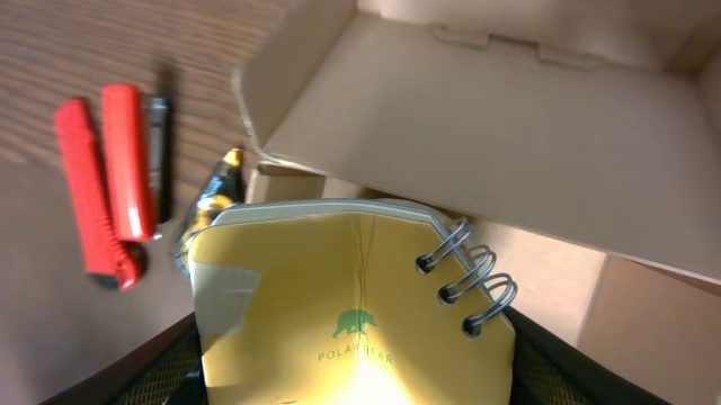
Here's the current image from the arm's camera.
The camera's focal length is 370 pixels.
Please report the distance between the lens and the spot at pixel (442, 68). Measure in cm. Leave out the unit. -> 19.2
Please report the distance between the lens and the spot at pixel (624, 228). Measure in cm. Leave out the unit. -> 13.6
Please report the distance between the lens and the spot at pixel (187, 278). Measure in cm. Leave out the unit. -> 27.1
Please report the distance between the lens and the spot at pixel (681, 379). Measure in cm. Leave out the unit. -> 21.9
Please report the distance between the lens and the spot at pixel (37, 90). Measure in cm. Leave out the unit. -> 28.4
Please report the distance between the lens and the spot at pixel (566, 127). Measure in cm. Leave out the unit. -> 16.8
